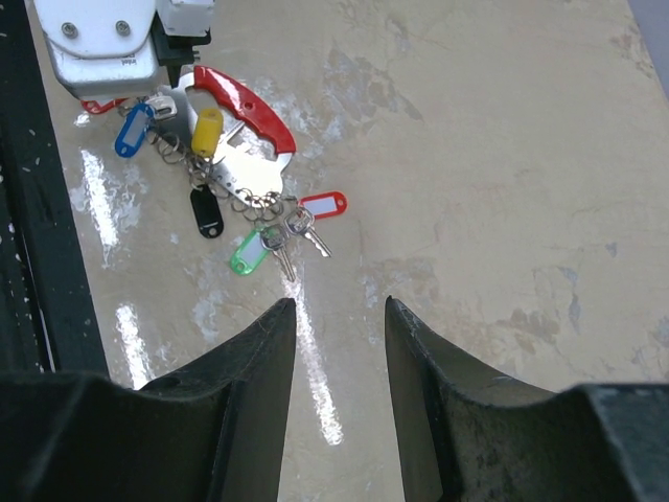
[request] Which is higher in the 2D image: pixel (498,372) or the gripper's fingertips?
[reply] the gripper's fingertips
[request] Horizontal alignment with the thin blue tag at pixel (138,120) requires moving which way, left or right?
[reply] left
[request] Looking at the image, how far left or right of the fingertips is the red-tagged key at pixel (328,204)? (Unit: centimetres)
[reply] 1.2 cm to the left
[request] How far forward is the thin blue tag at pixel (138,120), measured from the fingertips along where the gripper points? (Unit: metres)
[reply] 0.225 m
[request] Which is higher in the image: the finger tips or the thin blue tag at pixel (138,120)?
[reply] the thin blue tag at pixel (138,120)
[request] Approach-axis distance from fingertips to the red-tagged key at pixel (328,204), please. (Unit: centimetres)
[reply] 20.4 cm
